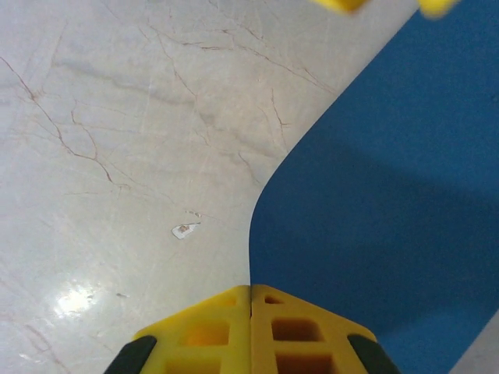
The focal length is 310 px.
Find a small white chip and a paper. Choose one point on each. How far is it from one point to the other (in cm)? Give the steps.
Small white chip: at (184, 230), depth ≈ 12.5 cm
Paper: at (390, 195), depth ≈ 12.3 cm
Offset across the image ≈ 8.5 cm
Depth offset = 12.5 − 12.3 = 0.2 cm
Distance = √(offset across the image² + depth offset²) = √(8.5² + 0.2²) = 8.5 cm
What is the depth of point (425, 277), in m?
0.120
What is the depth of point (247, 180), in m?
0.128
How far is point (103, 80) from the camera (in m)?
0.133
